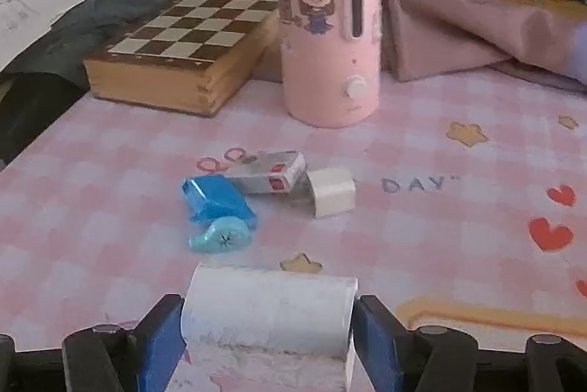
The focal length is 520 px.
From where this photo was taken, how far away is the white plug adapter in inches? Close to 4.9 in.
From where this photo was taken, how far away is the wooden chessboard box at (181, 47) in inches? Close to 19.1 in.
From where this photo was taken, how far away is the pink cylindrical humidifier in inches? Close to 15.3 in.
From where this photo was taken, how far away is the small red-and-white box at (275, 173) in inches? Close to 14.3 in.
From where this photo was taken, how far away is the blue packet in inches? Close to 13.9 in.
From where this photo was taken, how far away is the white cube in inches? Close to 13.9 in.
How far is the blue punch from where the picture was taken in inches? Roughly 13.5 in.
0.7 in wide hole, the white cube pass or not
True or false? false
